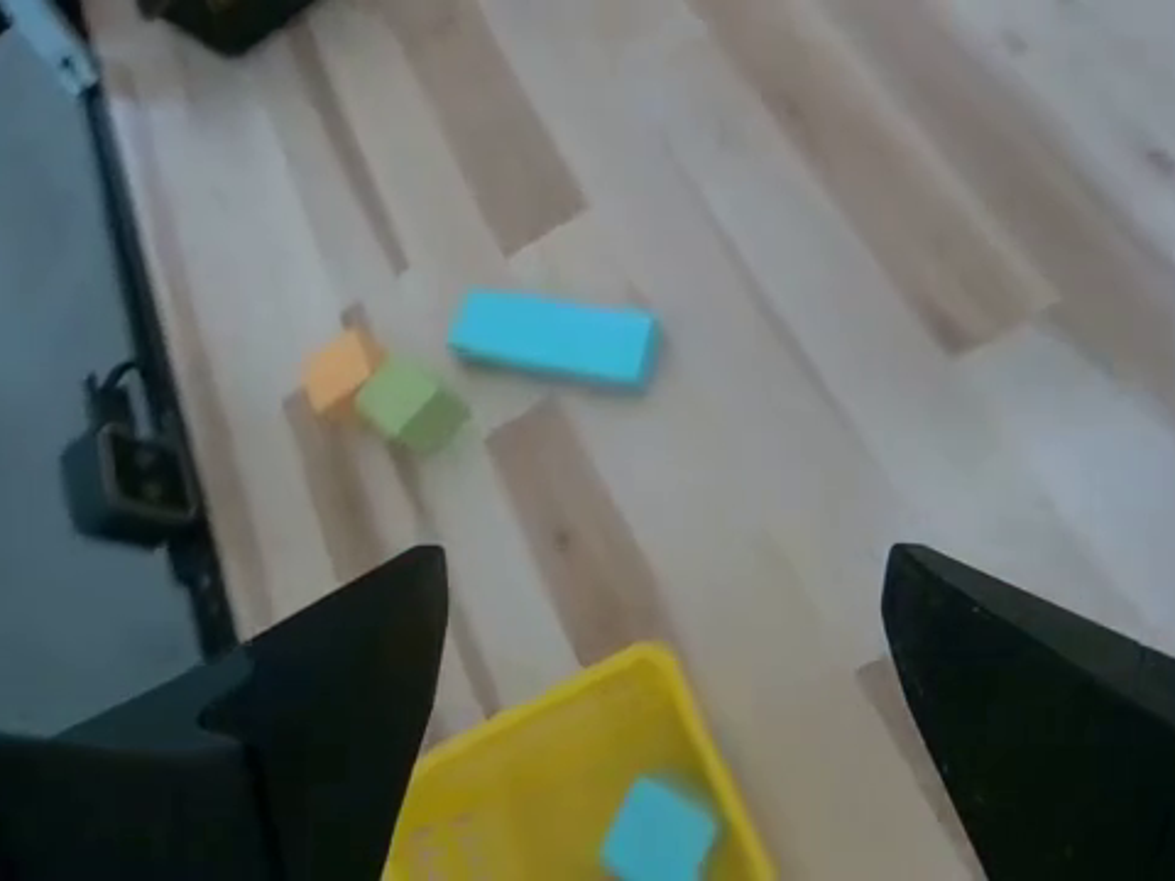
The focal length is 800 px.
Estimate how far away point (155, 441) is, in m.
0.38
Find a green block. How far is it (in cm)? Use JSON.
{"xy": [407, 405], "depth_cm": 33.0}
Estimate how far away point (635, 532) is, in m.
0.31
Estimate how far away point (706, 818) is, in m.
0.25
